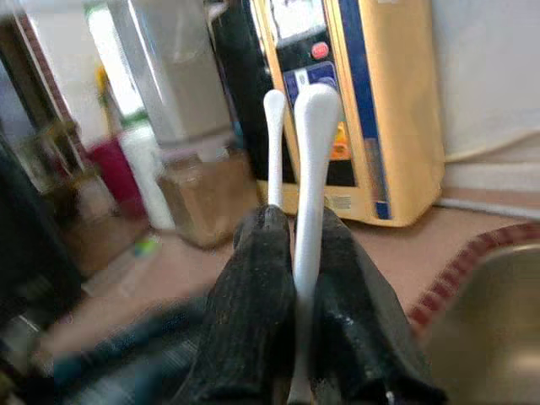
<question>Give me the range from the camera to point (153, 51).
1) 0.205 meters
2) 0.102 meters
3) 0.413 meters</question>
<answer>3</answer>
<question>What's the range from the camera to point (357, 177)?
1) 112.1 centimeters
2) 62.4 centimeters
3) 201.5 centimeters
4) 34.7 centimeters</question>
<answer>4</answer>
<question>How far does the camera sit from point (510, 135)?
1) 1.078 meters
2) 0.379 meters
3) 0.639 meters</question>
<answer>2</answer>
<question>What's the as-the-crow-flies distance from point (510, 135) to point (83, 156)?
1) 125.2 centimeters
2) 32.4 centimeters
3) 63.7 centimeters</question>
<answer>3</answer>
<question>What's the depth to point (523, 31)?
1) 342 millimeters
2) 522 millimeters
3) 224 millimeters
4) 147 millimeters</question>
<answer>1</answer>
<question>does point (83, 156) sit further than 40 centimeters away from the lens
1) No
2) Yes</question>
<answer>2</answer>
